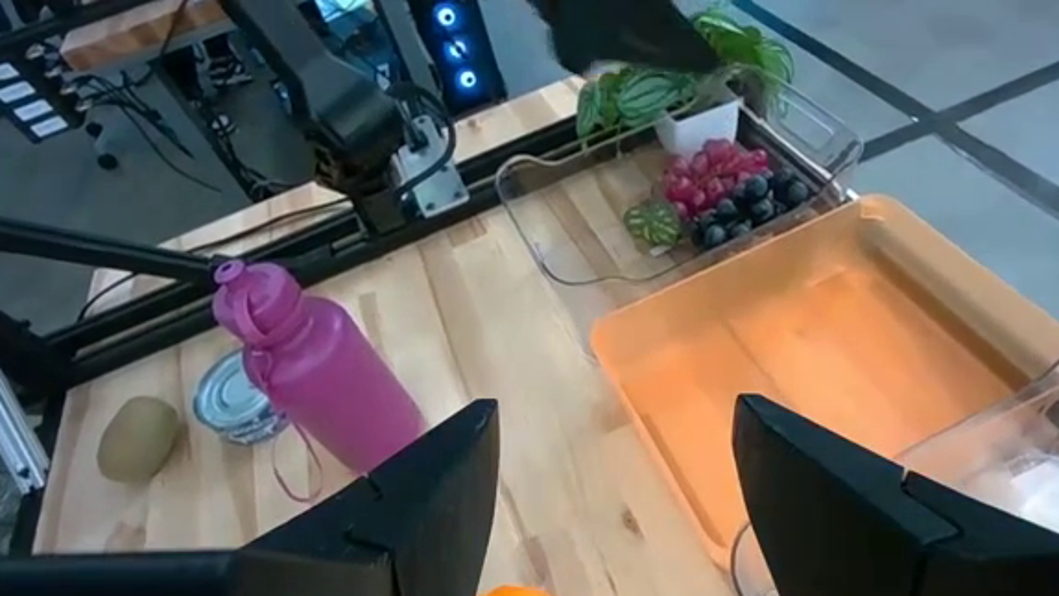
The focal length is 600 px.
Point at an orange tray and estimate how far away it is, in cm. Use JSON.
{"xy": [853, 321], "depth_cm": 46.1}
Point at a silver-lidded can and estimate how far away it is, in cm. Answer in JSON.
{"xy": [233, 406], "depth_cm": 49.4}
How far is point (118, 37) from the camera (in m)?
1.250
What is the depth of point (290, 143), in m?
2.330
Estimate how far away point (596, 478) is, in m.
0.427
